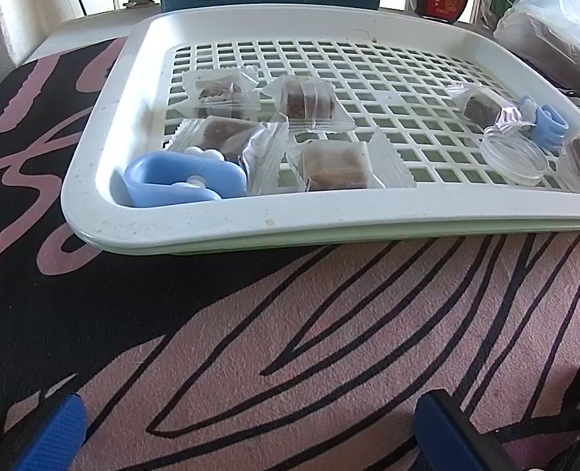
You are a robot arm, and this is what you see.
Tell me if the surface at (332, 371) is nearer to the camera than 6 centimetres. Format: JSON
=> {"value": false}
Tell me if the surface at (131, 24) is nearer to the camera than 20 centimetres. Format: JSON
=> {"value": false}
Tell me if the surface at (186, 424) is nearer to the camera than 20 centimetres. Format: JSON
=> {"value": true}
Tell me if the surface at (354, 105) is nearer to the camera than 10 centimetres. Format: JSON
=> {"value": false}
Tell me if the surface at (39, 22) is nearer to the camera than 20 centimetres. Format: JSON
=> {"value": false}
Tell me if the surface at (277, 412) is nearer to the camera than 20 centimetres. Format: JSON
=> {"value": true}
